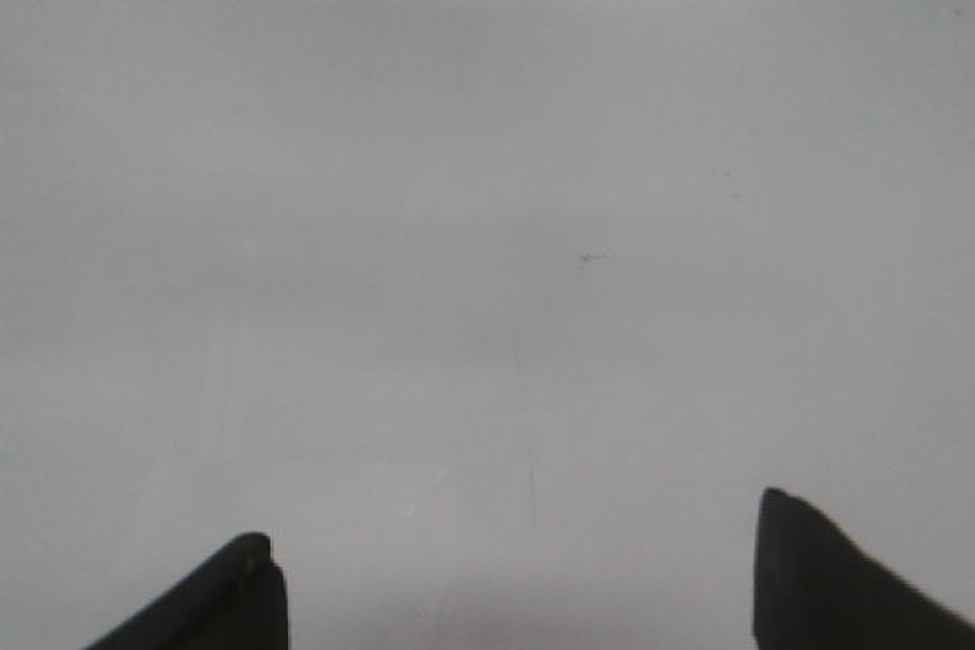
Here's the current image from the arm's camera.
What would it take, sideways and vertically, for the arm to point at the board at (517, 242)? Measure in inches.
0.1 to the left, then 0.5 up
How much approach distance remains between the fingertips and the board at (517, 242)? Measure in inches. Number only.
7.2
